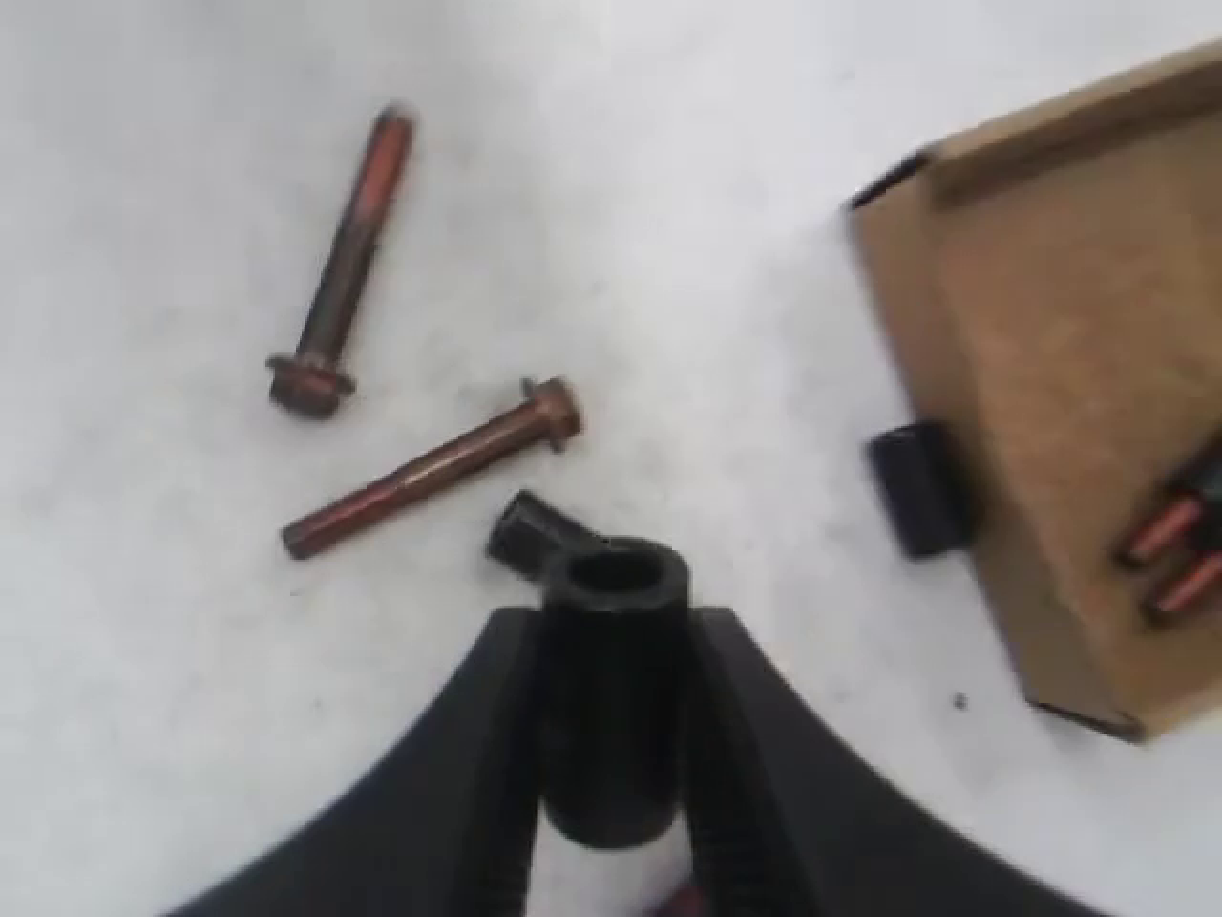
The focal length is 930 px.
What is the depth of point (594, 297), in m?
0.240
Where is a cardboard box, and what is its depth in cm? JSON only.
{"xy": [1033, 344], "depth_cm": 26.7}
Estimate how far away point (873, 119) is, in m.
0.261
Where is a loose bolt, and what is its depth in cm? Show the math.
Pixel: (432, 467)
Edge pixels: (305, 559), (572, 397)
Apparent span = √((572 - 305)² + (559 - 397)²) = 312 px
Actual span ≈ 7.3 cm
Distance from the camera = focal length · actual span / apparent span = 930 · 7.3 / 312 = 21.8 cm
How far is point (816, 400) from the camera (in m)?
0.253
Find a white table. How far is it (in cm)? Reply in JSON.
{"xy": [153, 631], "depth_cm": 21.3}
